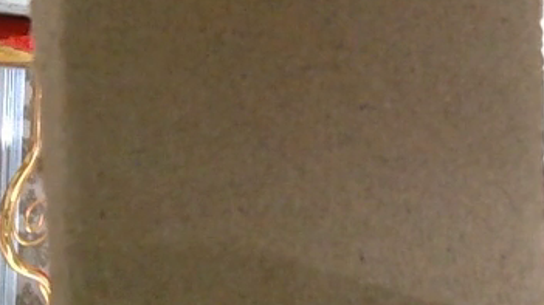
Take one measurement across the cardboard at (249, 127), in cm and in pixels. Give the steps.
Physical size ≈ 4.3 cm
Edges: (43, 135), (542, 117)
Size in pixels = √((542 - 43)² + (135 - 117)²) = 499 px
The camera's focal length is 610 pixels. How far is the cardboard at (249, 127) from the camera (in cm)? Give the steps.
Distance = focal length × physical size / size in pixels = 610 × 4.3 / 499 = 5.3 cm
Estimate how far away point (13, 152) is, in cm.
84.3
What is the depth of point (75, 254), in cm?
4.8
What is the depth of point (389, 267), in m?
0.053
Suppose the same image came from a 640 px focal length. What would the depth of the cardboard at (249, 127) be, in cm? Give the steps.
Distance = focal length × physical size / size in pixels = 640 × 4.3 / 499 = 5.5 cm
